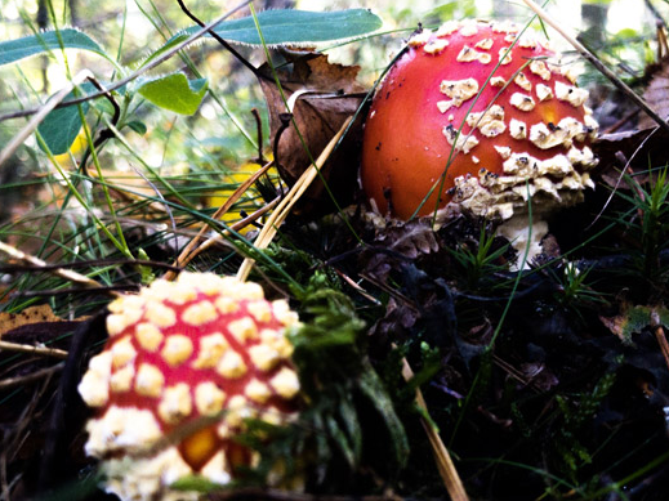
the red and white mushroom seen at column 477, row 129 width:
6 centimeters.
the curled dry leaf seen at column 315, row 122 - width:
3 centimeters.
approx. length of the green leaf seen at column 290, row 28:
7 centimeters.
sensor-to-red and white mushroom seen at column 477, row 129 distance:
23 centimeters.
